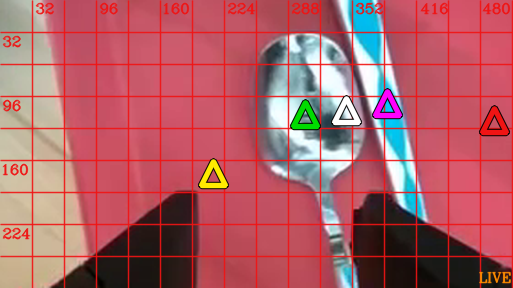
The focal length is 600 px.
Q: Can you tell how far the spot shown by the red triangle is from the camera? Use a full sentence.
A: In camera coordinates, the spot shown by the red triangle has a depth of 21.4 centimetres.
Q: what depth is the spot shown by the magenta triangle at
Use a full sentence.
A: In this image, the depth of the spot shown by the magenta triangle is roughly 20.8 centimetres.
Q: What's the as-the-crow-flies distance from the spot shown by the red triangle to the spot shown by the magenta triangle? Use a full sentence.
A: In the real scene, the spot shown by the red triangle and the spot shown by the magenta triangle are separated by 3.9 centimetres, point to point.
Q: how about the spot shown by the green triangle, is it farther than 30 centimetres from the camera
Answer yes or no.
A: no
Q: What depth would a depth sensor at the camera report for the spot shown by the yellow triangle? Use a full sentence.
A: From where the picture was taken, the spot shown by the yellow triangle is about 20.7 centimetres away.
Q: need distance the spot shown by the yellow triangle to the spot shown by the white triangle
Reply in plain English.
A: Straight-line distance, the spot shown by the yellow triangle to the spot shown by the white triangle: 5.0 centimetres.
